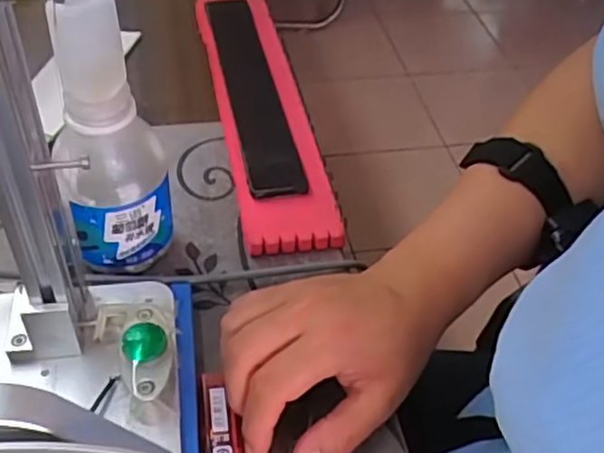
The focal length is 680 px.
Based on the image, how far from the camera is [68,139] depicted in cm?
37.5

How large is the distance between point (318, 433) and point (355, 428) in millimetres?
21

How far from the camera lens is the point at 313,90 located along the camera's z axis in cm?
152.0

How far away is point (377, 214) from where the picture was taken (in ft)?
5.27

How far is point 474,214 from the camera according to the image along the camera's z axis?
1.367 feet

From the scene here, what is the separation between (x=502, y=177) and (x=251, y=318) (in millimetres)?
186

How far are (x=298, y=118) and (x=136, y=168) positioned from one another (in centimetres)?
19.9

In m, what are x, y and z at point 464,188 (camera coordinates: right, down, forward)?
(0.103, -0.024, 0.435)

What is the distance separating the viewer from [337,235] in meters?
0.47

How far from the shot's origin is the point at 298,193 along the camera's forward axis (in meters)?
0.48

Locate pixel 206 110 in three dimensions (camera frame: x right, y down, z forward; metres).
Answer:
(-0.086, -0.105, 0.605)

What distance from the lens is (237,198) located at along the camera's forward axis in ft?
1.59

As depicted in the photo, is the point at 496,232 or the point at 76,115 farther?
the point at 496,232

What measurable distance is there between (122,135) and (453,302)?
0.21 meters

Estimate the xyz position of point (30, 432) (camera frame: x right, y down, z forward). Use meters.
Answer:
(-0.059, 0.045, 0.144)

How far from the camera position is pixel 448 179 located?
1629 mm

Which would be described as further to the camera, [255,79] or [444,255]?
[255,79]

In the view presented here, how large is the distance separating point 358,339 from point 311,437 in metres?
0.05

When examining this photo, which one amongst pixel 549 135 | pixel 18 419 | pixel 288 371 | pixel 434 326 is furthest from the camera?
pixel 549 135

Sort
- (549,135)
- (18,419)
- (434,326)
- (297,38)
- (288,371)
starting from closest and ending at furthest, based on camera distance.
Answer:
(18,419), (288,371), (434,326), (549,135), (297,38)

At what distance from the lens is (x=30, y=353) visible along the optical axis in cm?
36.3

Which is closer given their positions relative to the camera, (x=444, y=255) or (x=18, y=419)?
(x=18, y=419)

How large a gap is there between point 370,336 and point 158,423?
0.12 metres
